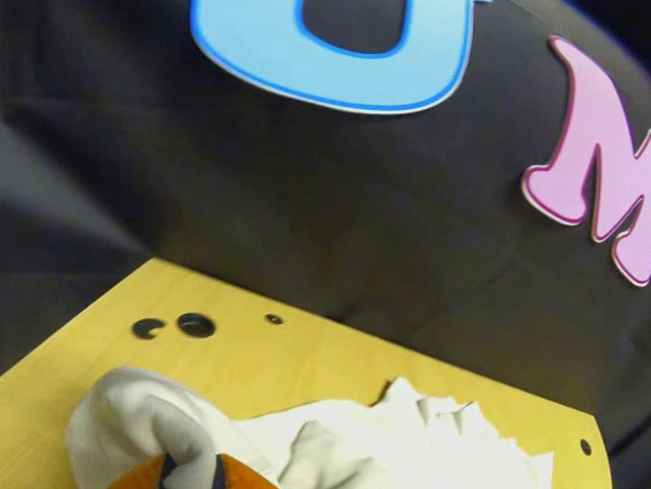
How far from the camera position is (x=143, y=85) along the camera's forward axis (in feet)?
1.16

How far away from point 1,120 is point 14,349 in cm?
46.4

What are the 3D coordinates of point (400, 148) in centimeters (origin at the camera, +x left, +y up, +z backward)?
(-9.1, 12.2, -38.2)

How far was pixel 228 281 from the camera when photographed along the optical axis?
1.752 ft

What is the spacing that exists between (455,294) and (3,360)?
76.5 cm

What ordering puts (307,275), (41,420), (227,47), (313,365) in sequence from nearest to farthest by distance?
(41,420), (227,47), (313,365), (307,275)

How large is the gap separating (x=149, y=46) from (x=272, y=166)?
0.747 ft

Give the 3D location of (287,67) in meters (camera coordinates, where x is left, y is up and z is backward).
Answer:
(0.020, 0.212, -0.332)

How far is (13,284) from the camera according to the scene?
1.320 ft

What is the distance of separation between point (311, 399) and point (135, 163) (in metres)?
0.41

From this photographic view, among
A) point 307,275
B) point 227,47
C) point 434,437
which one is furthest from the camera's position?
point 307,275

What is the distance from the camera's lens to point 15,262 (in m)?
0.40

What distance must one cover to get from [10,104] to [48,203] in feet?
0.65

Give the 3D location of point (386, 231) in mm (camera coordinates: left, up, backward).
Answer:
(-78, 20, -444)

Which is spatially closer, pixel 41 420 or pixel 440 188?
pixel 41 420

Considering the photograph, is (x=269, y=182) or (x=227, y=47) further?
(x=269, y=182)

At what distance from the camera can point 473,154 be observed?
1.224 feet

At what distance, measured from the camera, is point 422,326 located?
52.2cm

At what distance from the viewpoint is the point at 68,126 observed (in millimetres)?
370

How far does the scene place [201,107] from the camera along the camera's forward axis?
373mm

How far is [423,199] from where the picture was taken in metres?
0.41

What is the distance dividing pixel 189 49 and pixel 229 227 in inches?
10.82

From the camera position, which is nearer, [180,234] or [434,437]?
[434,437]
